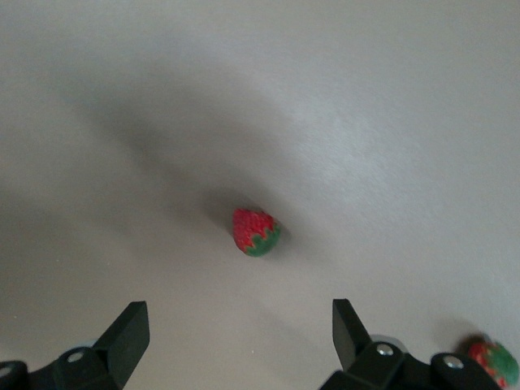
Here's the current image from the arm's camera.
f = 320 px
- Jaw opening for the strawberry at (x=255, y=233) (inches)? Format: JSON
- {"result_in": 1.3}
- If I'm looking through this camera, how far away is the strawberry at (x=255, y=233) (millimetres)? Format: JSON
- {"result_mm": 211}
